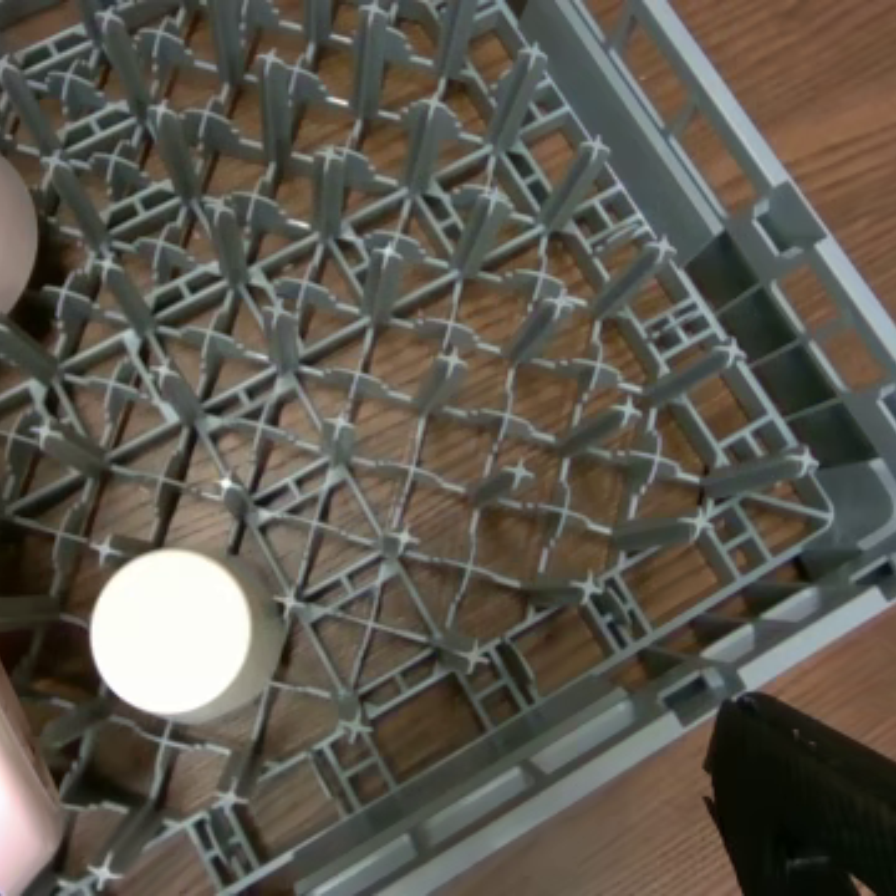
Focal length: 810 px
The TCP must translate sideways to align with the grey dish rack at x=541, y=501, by 10.2 cm to the right.
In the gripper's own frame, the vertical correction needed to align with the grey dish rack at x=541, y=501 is 12.1 cm down.
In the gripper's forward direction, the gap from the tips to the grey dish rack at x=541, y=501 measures 28.1 cm.
